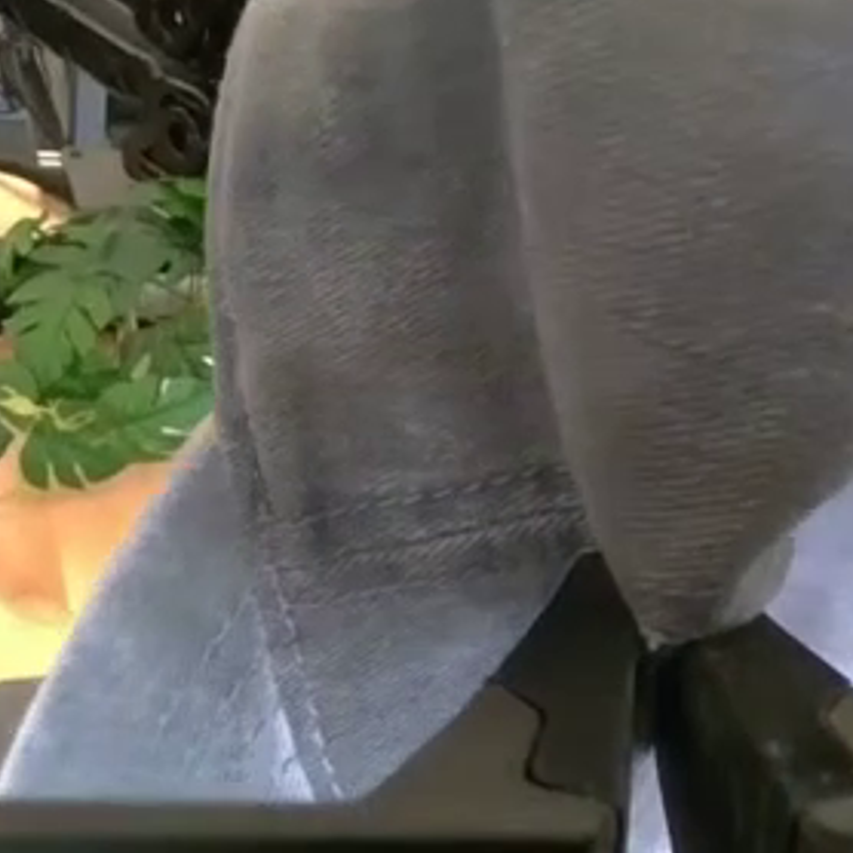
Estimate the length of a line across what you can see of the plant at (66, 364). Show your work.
True size ~ 13.2 cm
Edges: (61, 226), (72, 487)
Apparent size = sqrt((72 - 61)**2 + (487 - 226)**2) = 261 px
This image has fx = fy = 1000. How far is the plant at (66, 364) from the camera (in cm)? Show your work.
Distance = focal length * true size / apparent size = 1000 * 13.2 / 261 = 50.6 cm
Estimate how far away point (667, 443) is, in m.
0.096
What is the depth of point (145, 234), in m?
0.513
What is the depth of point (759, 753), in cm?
6.4
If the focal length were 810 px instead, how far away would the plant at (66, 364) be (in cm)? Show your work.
Distance = focal length * true size / apparent size = 810 * 13.2 / 261 = 41.0 cm
